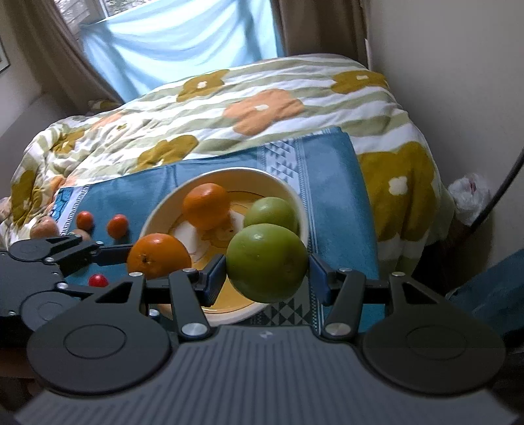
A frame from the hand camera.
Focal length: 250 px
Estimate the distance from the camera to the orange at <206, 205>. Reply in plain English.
Estimated at 268 mm.
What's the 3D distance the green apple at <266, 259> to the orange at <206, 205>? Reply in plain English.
About 162 mm.
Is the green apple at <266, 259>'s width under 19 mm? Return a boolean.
False
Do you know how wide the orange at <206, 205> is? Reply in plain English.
About 57 mm, judging by the image.
